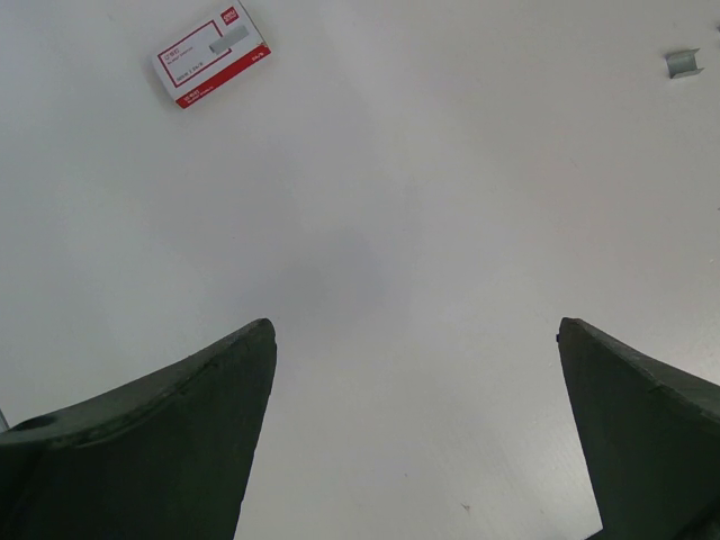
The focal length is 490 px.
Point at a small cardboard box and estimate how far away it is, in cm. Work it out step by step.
Position in the image: (218, 47)
Edge pixels: (191, 28), (226, 81)
Apparent size = sqrt((226 - 191)^2 + (81 - 28)^2) = 64 px
True size: about 4.0 cm
Depth = focal length * true size / apparent size = 490 * 4.0 / 64 = 30.6 cm
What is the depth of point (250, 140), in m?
0.31
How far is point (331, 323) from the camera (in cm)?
30.1
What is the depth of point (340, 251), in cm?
30.3
